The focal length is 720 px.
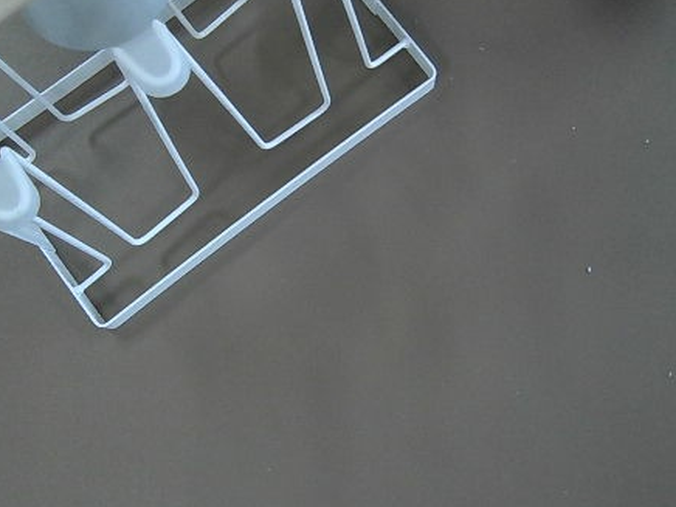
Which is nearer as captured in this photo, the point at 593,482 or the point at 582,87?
the point at 593,482

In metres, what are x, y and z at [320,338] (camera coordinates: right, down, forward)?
(-0.010, 0.045, 0.383)

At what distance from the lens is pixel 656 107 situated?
0.394 metres

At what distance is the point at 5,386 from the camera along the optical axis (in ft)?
1.274

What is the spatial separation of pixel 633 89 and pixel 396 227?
150 millimetres

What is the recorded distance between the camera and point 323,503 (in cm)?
36.8

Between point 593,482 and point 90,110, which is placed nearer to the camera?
point 593,482

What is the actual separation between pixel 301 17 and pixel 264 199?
0.115 m

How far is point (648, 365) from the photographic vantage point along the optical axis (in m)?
0.370

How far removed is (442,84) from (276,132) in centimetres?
9.6

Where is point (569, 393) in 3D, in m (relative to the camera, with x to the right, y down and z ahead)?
(0.119, 0.072, 0.370)

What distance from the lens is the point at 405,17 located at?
1.351 feet

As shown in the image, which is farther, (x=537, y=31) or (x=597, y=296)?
(x=537, y=31)

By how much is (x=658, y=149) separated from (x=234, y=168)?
22.9 centimetres

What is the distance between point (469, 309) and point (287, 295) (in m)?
0.097

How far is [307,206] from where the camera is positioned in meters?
0.396

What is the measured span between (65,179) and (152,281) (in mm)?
79

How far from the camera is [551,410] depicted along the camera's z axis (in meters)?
0.369

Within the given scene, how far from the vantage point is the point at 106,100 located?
1.352 feet

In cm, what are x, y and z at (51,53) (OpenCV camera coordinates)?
(-16.6, -11.6, 42.0)

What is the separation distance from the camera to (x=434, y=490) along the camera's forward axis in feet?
1.199
